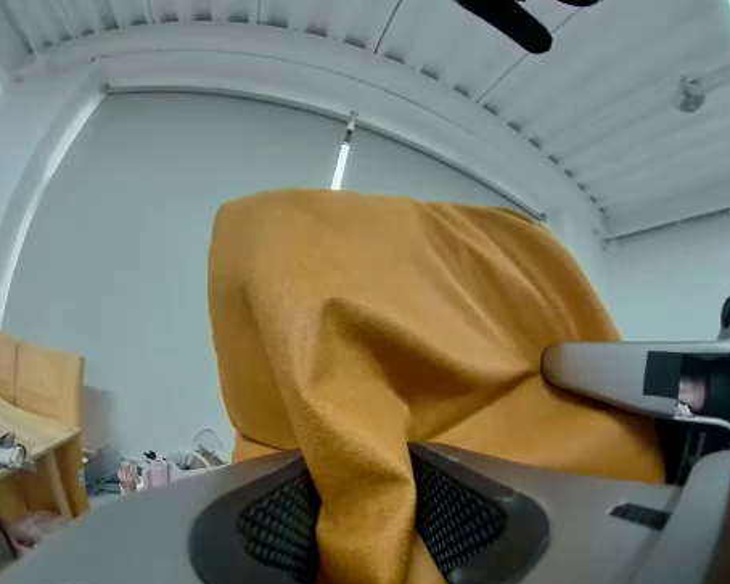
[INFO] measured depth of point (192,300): 91 cm.
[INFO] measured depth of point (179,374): 84 cm.
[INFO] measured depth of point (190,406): 83 cm.
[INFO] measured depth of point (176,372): 84 cm.
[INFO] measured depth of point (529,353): 12 cm.
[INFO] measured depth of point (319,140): 125 cm.
